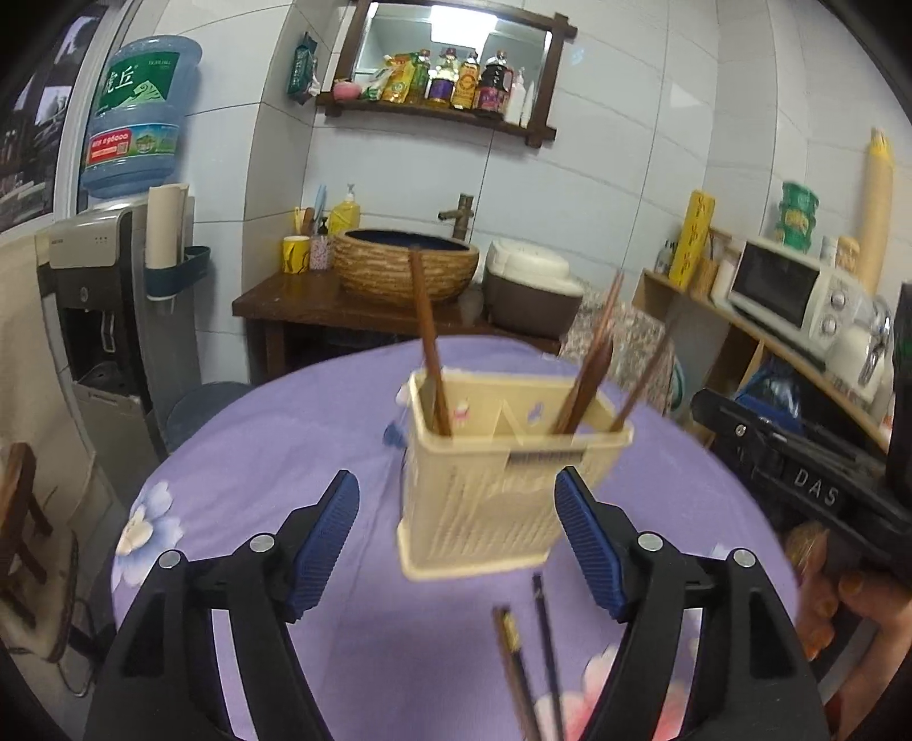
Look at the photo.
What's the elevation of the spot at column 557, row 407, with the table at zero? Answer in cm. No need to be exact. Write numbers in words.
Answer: thirteen centimetres
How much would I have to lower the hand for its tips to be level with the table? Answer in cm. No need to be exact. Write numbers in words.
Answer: seventeen centimetres
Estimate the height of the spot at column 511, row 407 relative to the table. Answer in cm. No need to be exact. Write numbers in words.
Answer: thirteen centimetres
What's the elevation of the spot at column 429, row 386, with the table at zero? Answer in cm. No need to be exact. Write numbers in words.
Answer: fifteen centimetres
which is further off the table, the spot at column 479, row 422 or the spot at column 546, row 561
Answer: the spot at column 479, row 422
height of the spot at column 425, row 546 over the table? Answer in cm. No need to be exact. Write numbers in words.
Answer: five centimetres
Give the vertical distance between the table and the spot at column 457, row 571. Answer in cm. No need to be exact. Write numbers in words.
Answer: zero centimetres
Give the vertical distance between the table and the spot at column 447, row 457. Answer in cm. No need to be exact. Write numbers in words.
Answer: fourteen centimetres
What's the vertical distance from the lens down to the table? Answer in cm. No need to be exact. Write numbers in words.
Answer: twenty-seven centimetres
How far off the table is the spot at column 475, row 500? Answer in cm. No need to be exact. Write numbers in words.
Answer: ten centimetres
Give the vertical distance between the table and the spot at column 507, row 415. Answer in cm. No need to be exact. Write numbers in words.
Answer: twelve centimetres
